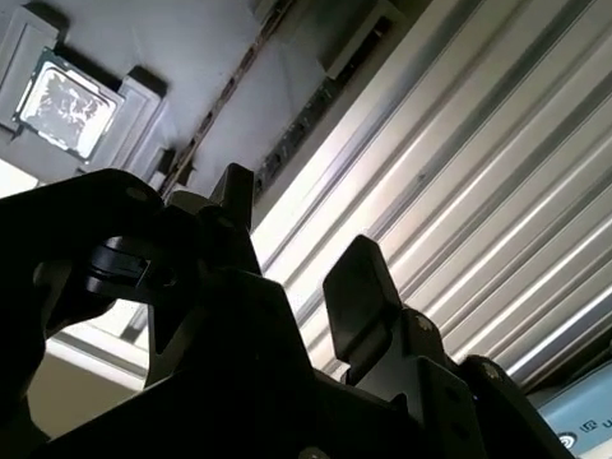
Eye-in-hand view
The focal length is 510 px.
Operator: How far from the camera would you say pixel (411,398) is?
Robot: 0.094 m
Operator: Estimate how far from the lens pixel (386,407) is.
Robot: 0.093 m
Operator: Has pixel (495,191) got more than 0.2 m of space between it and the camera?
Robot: yes
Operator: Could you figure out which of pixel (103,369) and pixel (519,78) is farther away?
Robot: pixel (103,369)
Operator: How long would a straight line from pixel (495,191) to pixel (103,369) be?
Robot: 0.252 m
